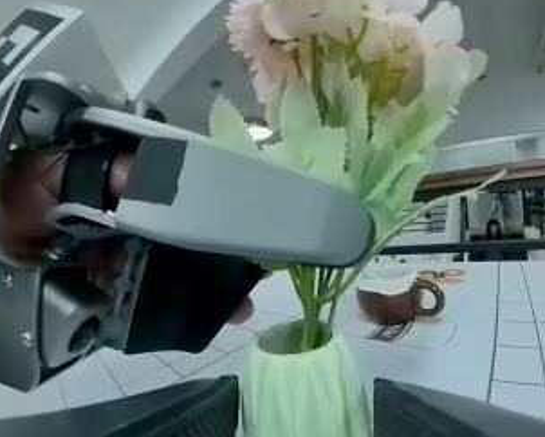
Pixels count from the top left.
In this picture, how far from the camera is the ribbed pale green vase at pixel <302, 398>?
8.3 cm
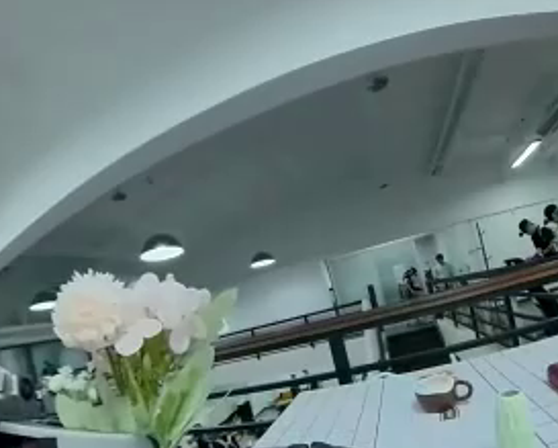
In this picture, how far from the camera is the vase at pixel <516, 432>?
28.0 cm
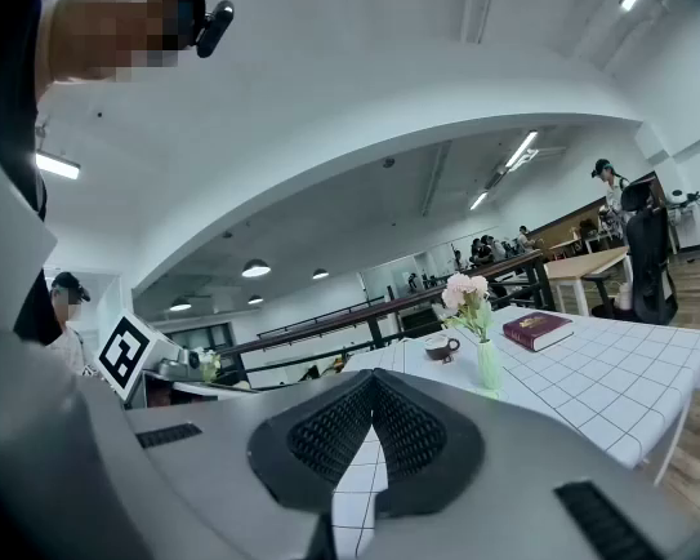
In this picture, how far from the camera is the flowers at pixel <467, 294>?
42.0 cm
